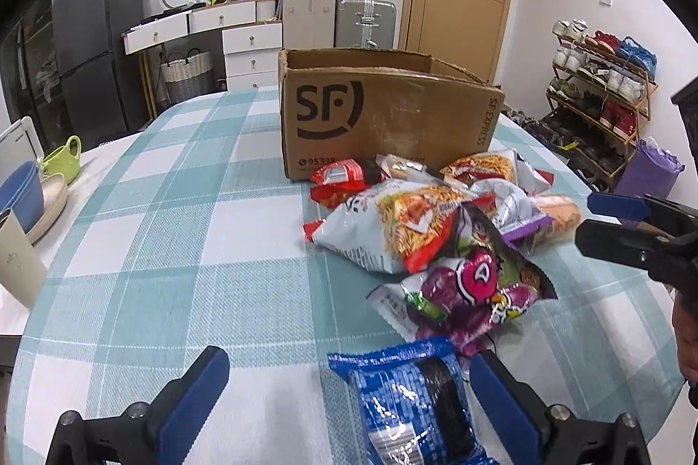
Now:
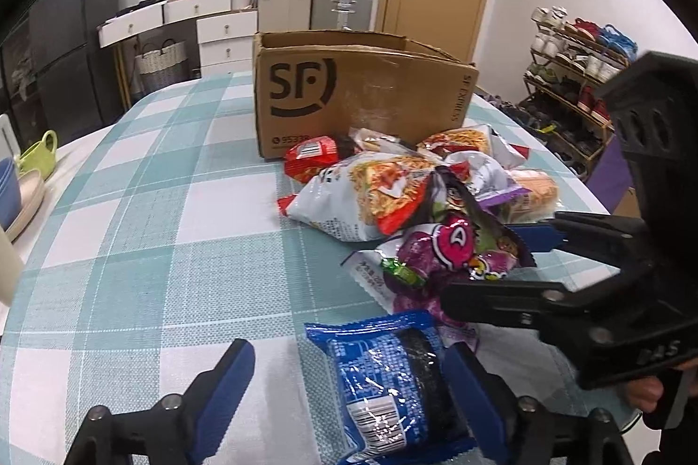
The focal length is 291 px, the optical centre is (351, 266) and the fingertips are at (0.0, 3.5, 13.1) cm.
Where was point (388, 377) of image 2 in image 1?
[407, 406]
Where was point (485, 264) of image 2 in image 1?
[507, 298]
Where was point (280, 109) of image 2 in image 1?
[307, 131]
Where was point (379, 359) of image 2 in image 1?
[399, 388]
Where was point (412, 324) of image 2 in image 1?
[433, 352]
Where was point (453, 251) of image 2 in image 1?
[477, 287]
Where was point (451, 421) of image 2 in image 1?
[469, 445]
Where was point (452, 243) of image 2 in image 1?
[476, 279]
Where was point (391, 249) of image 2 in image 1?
[416, 284]
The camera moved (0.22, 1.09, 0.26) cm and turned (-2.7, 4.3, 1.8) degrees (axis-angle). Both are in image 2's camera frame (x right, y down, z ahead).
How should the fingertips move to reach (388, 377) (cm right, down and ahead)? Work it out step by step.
Same point in image 1: (407, 406)
Lens distortion: too large to triangulate
Depth: about 12.1 cm
Right of the camera: about 1.6 cm
Down from the camera: about 4.9 cm
From the fingertips = (right, down, depth) - fingertips = (1.6, 4.9, 12.1) - (0.0, 3.5, 13.1) = (1.6, 1.4, -1.0) cm
Between the fingers? maybe
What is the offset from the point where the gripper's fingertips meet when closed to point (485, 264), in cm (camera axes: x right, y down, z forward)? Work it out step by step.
Same point in image 1: (507, 298)
Lens distortion: too large to triangulate
Depth: about 15.3 cm
Right of the camera: about 7.6 cm
Down from the camera: about -0.1 cm
From the fingertips = (right, down, depth) - fingertips = (7.6, -0.1, 15.3) - (0.0, 3.5, 13.1) = (7.6, -3.6, 2.2) cm
Between the fingers? no
